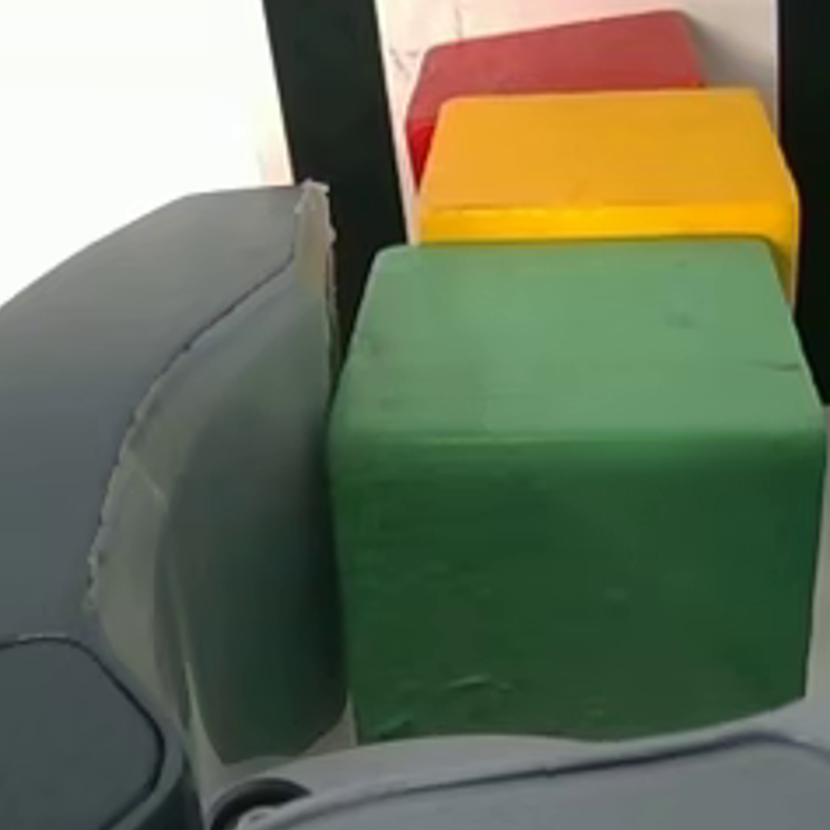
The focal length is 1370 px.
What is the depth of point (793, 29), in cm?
20.9
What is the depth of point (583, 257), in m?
0.140
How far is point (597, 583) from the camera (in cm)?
11.5
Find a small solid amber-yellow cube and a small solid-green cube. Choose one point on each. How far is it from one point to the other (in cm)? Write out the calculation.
Small solid amber-yellow cube: at (611, 166), depth ≈ 15.3 cm
Small solid-green cube: at (579, 485), depth ≈ 11.2 cm
Difference in the image plane ≈ 3.3 cm
Depth difference = 15.3 - 11.2 = 4.1 cm
Distance = √(difference in the image plane² + depth difference²) = √(3.3² + 4.1²) = 5.3 cm
